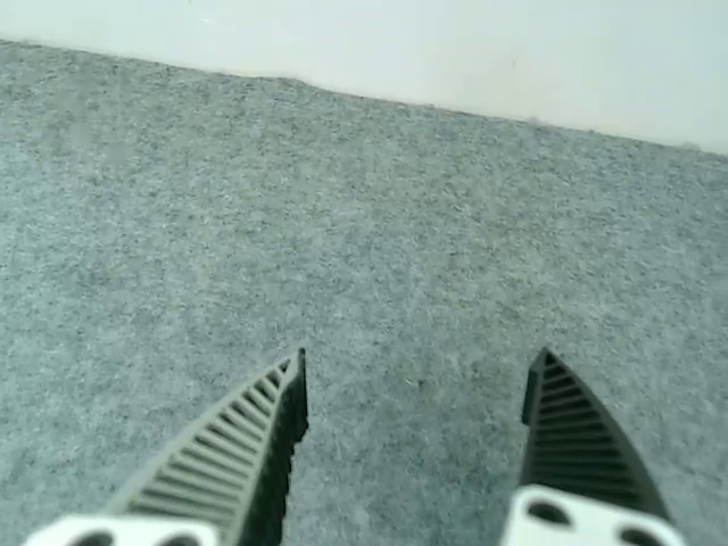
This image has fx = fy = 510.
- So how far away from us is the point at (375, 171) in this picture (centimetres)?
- Approximately 34.0 centimeters
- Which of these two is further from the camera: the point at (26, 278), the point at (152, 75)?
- The point at (152, 75)
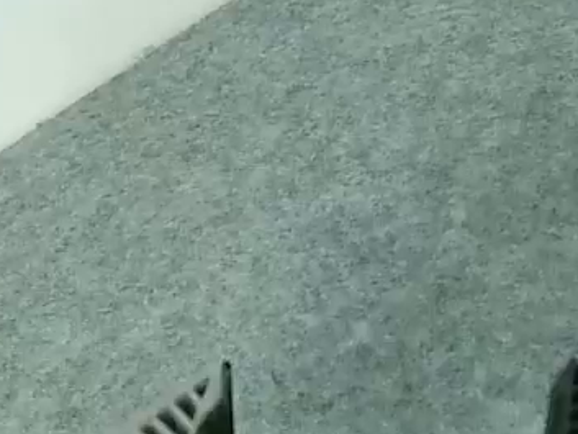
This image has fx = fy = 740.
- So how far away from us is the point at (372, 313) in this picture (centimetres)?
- Approximately 30.4 centimeters
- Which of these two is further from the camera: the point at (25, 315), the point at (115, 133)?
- The point at (115, 133)
